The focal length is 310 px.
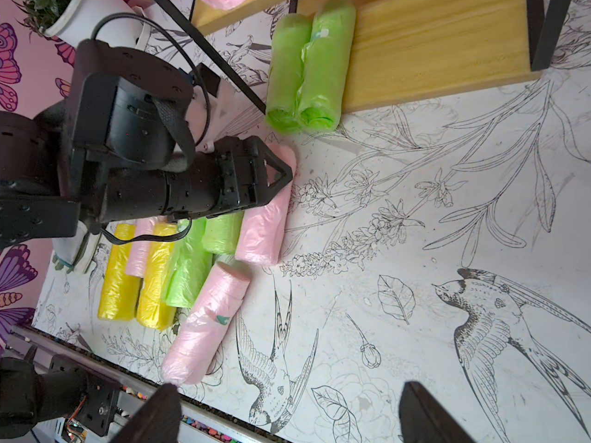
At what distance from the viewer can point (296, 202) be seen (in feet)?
1.307

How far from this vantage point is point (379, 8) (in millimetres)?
393

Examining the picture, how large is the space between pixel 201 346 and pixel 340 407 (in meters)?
0.168

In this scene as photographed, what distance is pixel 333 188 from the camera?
0.378 metres

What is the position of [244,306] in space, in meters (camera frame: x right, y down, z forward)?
(-0.066, 0.102, 0.398)

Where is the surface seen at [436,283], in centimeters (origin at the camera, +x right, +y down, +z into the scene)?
(13.4, 5.5, 30.1)

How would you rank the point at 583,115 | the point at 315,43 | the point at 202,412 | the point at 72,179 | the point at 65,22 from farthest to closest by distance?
the point at 65,22, the point at 202,412, the point at 315,43, the point at 583,115, the point at 72,179

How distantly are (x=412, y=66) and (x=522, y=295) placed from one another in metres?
0.246

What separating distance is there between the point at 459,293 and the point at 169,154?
273mm

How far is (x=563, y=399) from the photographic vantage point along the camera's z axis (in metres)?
0.241

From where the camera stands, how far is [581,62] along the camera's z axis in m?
0.289

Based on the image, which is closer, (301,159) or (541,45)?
(541,45)

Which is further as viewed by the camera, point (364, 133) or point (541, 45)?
point (364, 133)

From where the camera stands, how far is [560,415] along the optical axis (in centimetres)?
23.9

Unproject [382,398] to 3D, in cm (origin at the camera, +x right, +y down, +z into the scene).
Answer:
(8.2, 15.7, 29.8)

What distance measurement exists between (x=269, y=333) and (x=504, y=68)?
35.9 cm

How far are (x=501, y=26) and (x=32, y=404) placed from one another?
0.719 meters

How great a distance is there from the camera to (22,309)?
2.248 ft

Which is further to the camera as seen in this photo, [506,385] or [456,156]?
[456,156]

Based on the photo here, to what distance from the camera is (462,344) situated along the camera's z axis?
0.915 feet

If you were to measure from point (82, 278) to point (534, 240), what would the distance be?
0.696m

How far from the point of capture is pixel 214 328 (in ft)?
1.200

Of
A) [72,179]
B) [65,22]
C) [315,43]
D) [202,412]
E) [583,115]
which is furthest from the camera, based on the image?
[65,22]
